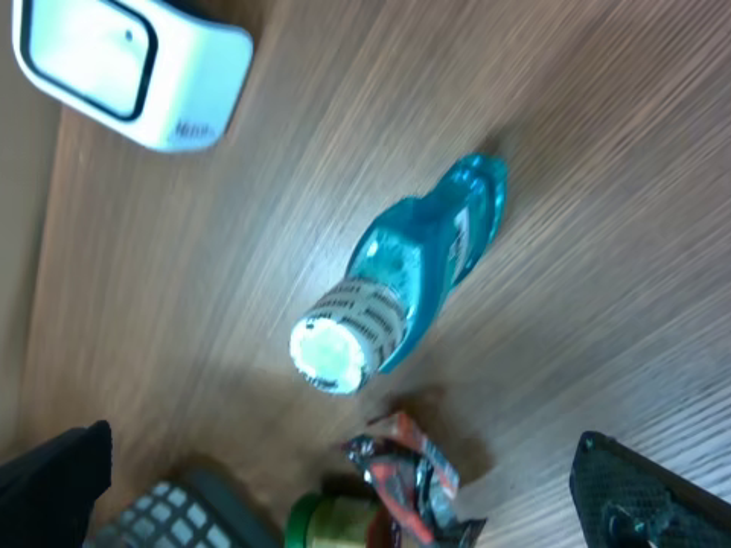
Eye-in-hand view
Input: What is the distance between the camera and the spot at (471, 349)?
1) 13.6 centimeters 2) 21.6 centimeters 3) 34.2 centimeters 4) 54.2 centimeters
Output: 3
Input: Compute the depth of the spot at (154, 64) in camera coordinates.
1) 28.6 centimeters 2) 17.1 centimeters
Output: 1
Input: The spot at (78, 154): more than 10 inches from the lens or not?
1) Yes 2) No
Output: 1
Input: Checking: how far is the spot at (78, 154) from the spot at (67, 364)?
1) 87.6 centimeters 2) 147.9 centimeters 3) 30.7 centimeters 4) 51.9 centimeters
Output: 3
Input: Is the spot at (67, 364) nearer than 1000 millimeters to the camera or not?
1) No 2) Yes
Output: 2
